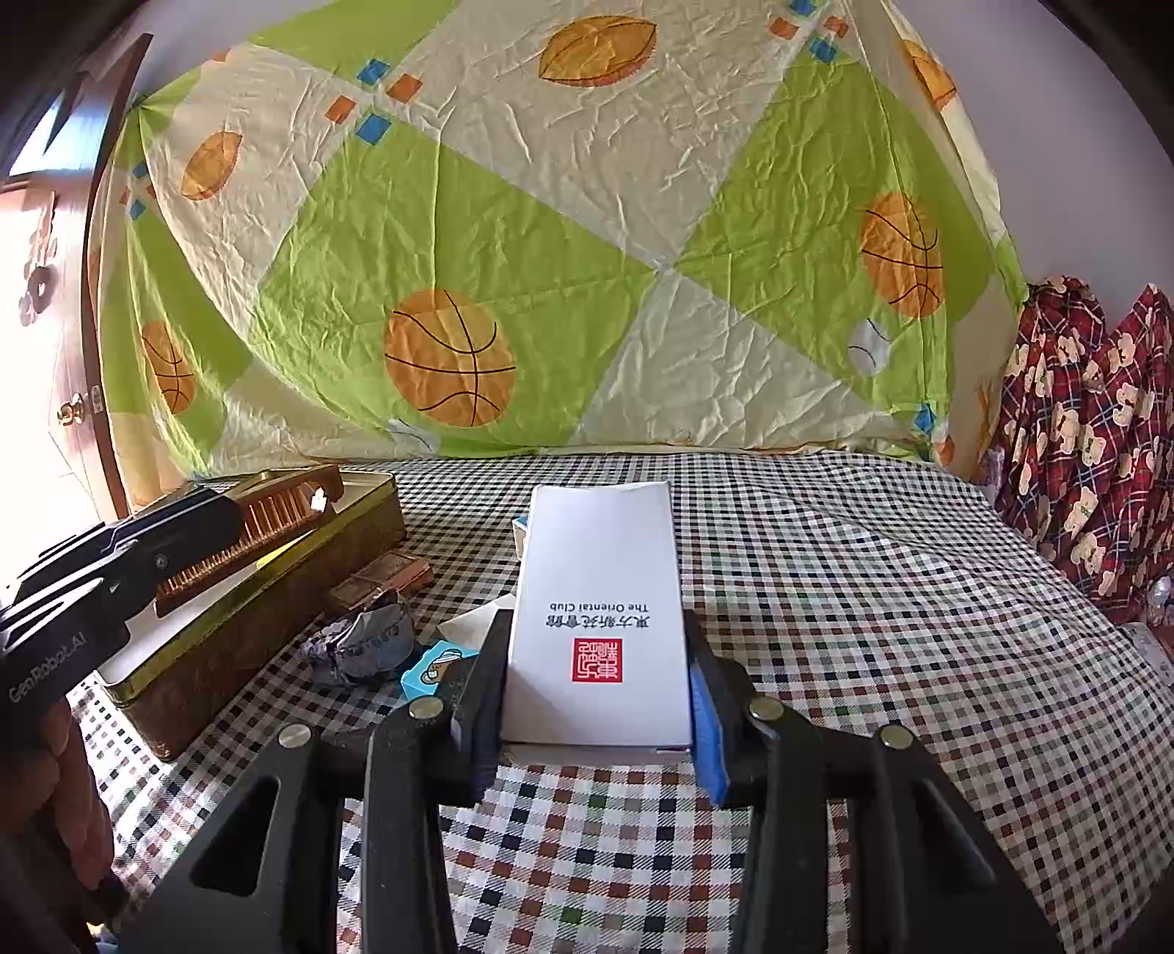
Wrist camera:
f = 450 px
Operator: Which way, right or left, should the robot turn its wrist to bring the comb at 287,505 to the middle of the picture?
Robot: left
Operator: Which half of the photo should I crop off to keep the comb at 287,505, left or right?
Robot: right
